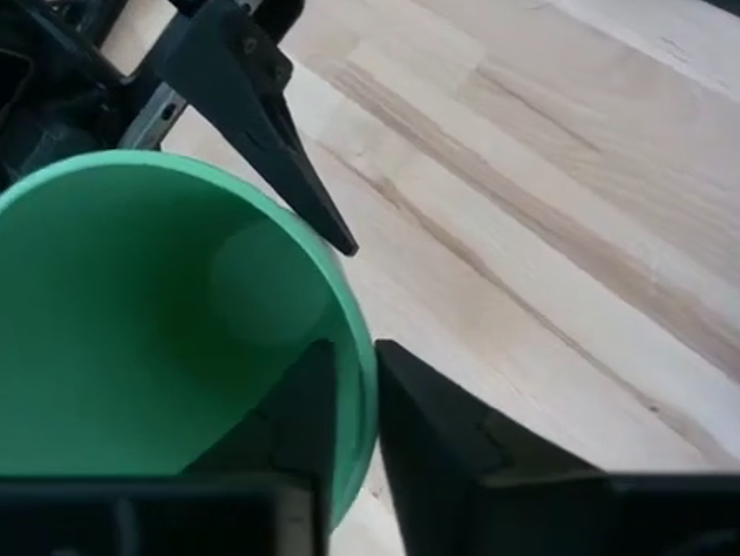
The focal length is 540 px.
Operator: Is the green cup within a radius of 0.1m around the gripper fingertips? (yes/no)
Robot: yes
